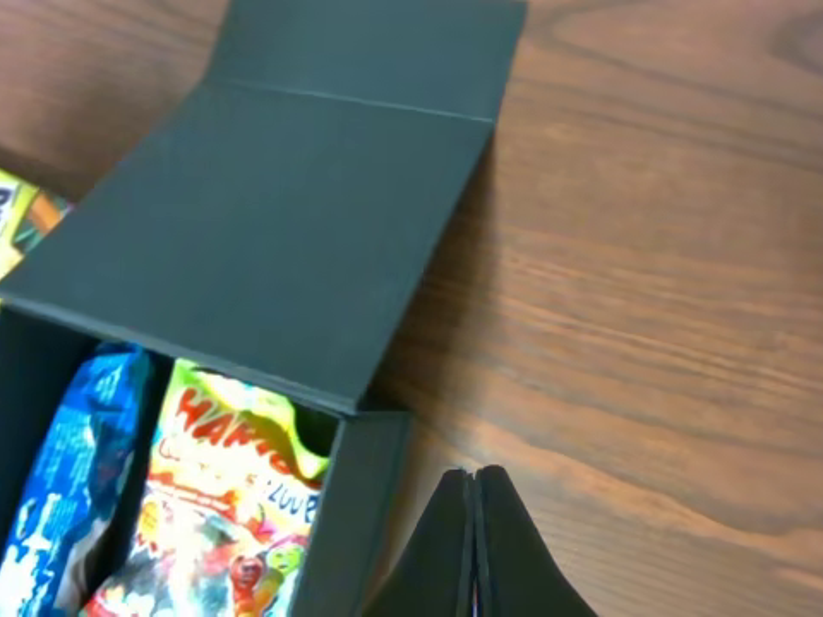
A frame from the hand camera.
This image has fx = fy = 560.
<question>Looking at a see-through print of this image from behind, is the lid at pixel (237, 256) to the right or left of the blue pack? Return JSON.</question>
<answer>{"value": "left"}</answer>
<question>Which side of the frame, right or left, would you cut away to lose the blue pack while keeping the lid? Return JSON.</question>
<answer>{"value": "left"}</answer>
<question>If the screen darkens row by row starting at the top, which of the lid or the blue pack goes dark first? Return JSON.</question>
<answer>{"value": "the lid"}</answer>
